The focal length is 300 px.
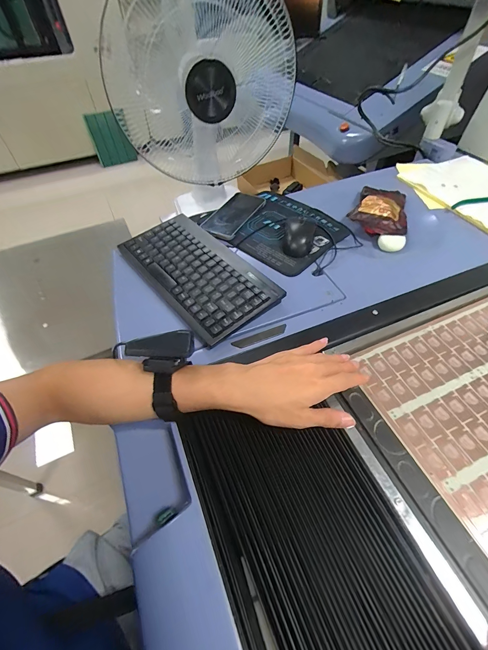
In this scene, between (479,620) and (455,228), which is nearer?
(479,620)

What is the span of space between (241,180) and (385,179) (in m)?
0.654

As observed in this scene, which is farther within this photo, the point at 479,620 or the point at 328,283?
the point at 328,283

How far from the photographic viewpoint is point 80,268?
99.0 cm

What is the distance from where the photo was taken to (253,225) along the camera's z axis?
0.600 m

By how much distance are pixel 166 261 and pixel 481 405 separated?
0.491m

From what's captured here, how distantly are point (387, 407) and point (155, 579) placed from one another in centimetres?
37.9

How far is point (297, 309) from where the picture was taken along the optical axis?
18.16 inches

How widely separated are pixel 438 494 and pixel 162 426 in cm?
31.3

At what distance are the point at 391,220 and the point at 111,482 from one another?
134.9cm

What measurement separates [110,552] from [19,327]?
76.3 centimetres

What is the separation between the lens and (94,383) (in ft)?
1.049

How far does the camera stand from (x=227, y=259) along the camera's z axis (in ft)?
1.618

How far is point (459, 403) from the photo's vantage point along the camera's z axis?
0.363 meters

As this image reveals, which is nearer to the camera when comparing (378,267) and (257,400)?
(257,400)

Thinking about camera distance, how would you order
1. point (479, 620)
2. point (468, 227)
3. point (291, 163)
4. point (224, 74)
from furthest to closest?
point (291, 163), point (224, 74), point (468, 227), point (479, 620)

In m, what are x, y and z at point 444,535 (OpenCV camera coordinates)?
(0.195, 0.205, 0.287)

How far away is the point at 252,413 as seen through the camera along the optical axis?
0.312 meters

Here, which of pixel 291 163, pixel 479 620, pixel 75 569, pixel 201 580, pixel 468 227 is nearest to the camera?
pixel 479 620

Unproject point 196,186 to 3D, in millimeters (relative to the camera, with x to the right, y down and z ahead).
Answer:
(-156, -453, 968)

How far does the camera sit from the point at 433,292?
48.2 centimetres

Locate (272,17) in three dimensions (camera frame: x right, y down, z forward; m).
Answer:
(0.067, -0.725, 0.696)

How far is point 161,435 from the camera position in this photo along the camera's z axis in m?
0.364
